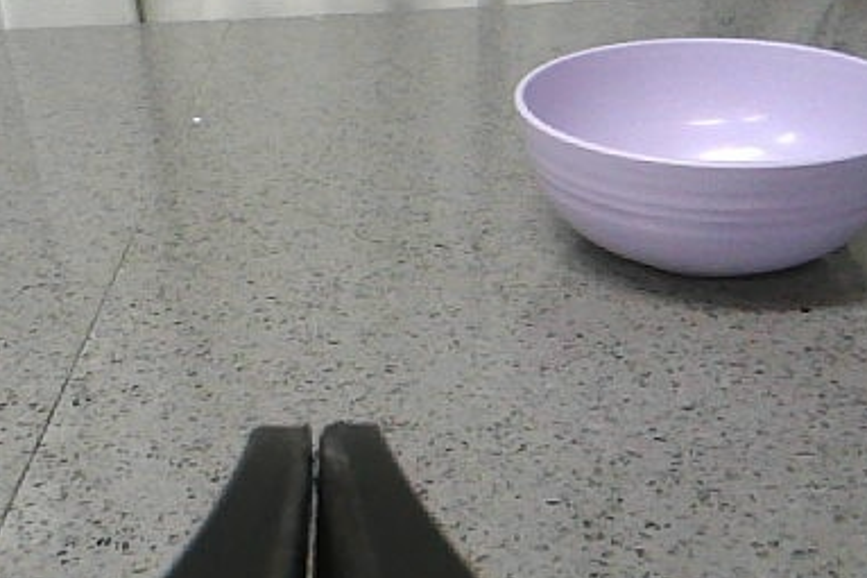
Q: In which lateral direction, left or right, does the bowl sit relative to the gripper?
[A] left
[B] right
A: B
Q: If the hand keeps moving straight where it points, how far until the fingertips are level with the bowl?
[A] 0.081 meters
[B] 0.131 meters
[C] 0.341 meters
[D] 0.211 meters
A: C
